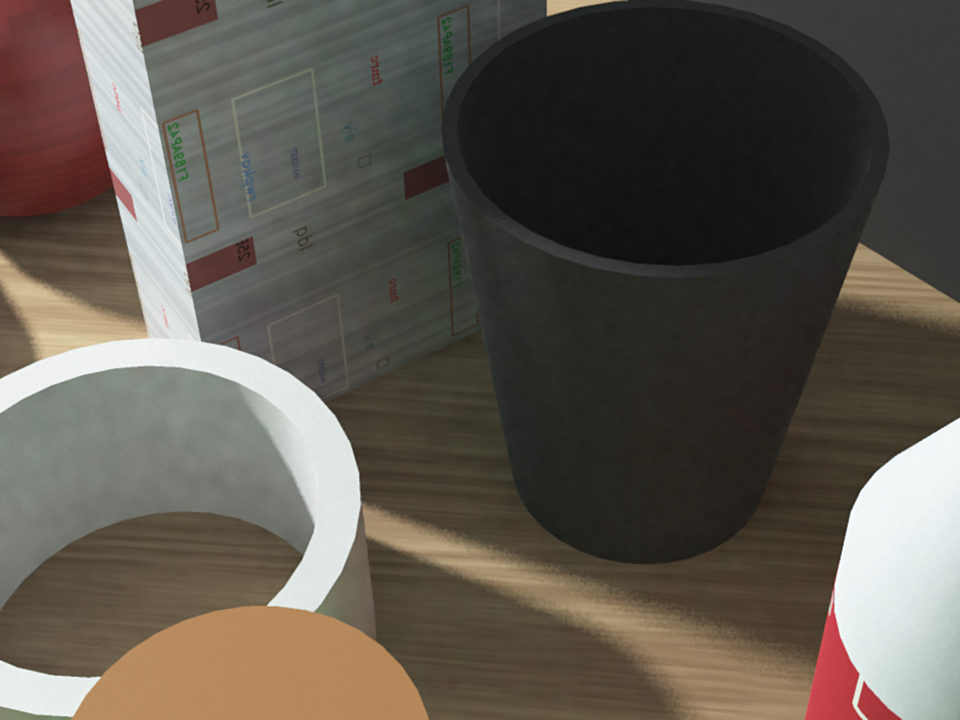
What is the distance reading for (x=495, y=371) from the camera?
346 mm

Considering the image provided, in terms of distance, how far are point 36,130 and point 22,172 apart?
13 millimetres

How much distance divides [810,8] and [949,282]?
0.077m

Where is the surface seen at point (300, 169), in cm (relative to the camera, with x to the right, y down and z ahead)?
(-3.8, -4.0, 35.0)

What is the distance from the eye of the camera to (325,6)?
0.327 metres

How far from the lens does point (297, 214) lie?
357 mm

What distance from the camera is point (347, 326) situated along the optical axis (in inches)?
15.29

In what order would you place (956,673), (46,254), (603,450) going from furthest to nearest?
1. (46,254)
2. (603,450)
3. (956,673)

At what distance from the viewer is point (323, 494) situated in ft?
1.050

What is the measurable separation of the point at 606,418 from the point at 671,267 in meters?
0.046

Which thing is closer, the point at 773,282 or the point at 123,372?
the point at 773,282

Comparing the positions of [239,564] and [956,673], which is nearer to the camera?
[956,673]

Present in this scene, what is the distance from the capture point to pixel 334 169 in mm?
355

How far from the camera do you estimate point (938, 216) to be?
411 millimetres

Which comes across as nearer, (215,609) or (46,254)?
(215,609)

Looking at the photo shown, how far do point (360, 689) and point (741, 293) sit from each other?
0.171 metres

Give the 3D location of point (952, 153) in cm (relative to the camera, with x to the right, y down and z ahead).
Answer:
(11.3, -4.9, 39.7)

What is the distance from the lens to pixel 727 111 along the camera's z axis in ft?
1.160

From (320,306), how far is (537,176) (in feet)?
0.195

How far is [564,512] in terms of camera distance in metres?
0.360

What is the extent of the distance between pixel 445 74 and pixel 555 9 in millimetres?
168

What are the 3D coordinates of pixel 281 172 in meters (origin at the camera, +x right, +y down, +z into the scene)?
(-0.041, -0.039, 0.347)

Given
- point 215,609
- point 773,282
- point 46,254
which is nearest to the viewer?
point 773,282
